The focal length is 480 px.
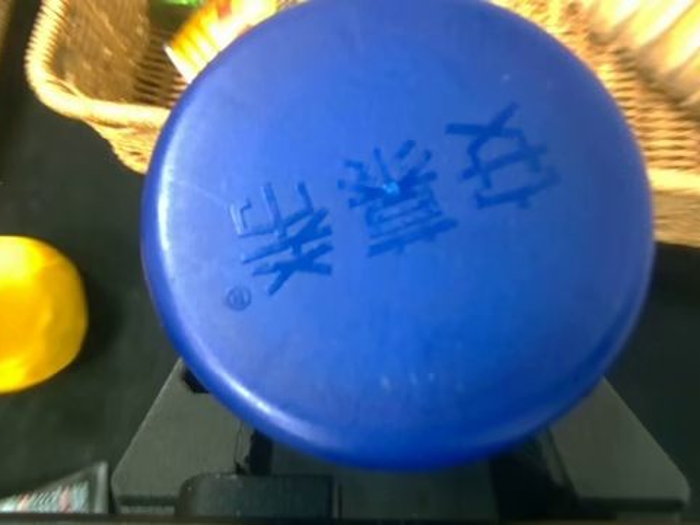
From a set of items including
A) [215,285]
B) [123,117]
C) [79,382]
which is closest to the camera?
[215,285]

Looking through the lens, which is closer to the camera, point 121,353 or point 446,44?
point 446,44

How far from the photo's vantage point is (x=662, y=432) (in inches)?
8.05

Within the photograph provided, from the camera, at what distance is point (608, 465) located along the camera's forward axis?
73mm

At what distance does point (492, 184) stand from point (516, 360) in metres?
0.023

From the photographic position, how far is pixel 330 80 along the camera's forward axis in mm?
66

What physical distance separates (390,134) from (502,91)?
0.017 metres

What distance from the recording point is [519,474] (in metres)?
0.081

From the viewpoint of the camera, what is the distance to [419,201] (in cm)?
6.2

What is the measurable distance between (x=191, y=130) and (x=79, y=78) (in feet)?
0.621

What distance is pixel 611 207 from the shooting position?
63 mm

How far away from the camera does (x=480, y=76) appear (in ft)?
0.218

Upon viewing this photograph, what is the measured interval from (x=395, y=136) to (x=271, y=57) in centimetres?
2.1

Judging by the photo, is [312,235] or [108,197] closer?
[312,235]

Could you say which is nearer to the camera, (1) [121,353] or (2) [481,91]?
(2) [481,91]

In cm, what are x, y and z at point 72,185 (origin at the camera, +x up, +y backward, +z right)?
(4.2, -25.3, -15.2)

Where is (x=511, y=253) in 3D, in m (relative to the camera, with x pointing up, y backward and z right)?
(0.001, -0.061, 0.020)

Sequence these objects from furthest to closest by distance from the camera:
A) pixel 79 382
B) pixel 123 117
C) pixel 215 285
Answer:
pixel 79 382 > pixel 123 117 > pixel 215 285

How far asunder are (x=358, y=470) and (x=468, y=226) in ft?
0.597

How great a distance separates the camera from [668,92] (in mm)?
233

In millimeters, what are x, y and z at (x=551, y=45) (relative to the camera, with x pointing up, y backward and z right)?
(31, -69, 29)

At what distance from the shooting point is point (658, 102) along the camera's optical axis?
0.239 meters

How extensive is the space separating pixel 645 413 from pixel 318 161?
21.0 cm
